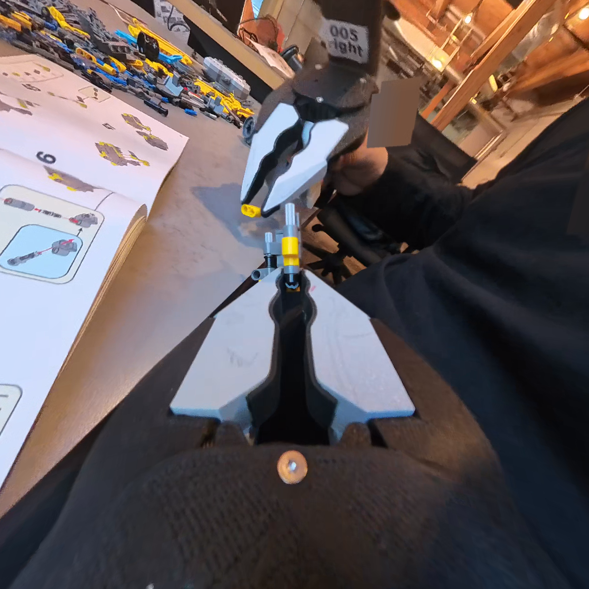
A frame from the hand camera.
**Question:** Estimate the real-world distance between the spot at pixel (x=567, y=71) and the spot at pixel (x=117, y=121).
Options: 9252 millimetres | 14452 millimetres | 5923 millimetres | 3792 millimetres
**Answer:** 5923 millimetres

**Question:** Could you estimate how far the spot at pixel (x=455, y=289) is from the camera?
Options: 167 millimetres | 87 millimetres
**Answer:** 167 millimetres

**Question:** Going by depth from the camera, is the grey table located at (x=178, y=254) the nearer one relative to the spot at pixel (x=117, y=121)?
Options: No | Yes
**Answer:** Yes

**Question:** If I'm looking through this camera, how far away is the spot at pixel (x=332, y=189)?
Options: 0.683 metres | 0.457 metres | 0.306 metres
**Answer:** 0.306 metres

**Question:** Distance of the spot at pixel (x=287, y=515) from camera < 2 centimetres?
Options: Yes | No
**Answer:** No

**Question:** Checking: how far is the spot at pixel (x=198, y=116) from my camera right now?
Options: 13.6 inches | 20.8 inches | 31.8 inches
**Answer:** 13.6 inches

